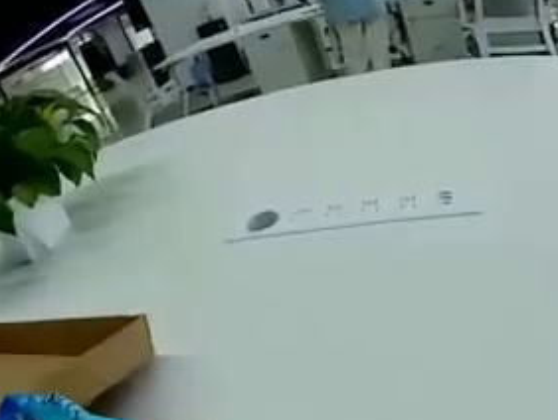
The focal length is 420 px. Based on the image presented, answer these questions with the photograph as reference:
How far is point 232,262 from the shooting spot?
17.50 inches

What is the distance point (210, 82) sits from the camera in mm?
4461

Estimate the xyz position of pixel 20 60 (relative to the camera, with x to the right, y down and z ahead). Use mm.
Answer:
(-3820, -2530, 5268)

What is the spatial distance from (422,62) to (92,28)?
481.3 centimetres

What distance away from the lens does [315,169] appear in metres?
0.569

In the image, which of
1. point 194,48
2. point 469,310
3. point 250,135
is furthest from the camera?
point 194,48

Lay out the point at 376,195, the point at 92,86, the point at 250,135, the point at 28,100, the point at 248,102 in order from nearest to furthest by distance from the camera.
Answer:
the point at 376,195 < the point at 28,100 < the point at 250,135 < the point at 248,102 < the point at 92,86

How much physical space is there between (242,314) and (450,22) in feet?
9.009

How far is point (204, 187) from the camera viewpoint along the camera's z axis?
25.33 inches

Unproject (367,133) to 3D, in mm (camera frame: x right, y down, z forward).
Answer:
(132, -119, 619)

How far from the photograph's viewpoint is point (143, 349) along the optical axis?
1.062 ft

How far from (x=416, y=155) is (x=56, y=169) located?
0.561 m

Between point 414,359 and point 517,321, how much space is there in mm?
86

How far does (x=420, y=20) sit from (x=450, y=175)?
2531 mm

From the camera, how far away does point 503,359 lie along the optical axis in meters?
0.245

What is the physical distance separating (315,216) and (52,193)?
454mm

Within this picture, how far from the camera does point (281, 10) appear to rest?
475.2cm

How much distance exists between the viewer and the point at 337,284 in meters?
0.363

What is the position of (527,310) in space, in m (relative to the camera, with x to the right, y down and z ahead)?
(0.191, 0.066, 0.272)

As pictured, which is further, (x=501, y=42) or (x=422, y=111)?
(x=501, y=42)

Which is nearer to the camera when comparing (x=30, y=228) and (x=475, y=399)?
(x=475, y=399)

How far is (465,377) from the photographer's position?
244 mm
